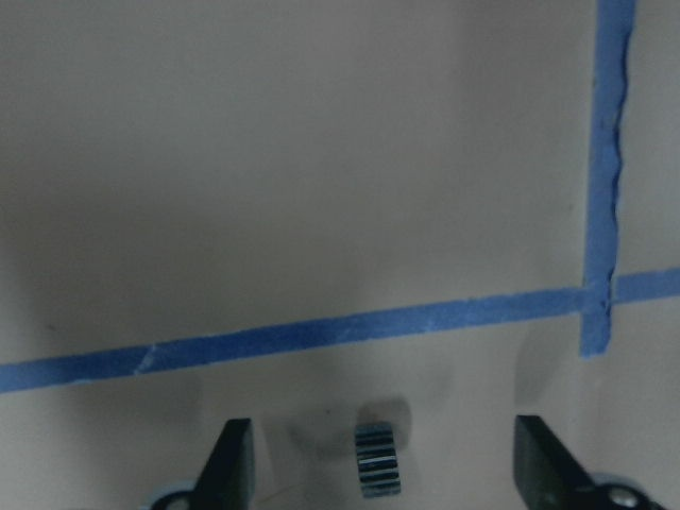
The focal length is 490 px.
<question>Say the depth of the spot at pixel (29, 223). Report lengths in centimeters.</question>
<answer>13.6 centimeters</answer>
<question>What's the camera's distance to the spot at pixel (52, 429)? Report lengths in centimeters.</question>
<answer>16.0 centimeters</answer>
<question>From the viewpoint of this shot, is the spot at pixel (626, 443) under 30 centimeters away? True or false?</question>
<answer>true</answer>
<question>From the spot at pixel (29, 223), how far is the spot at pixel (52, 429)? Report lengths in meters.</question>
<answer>0.071 meters</answer>
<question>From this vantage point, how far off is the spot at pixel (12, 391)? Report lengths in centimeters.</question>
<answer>15.5 centimeters</answer>
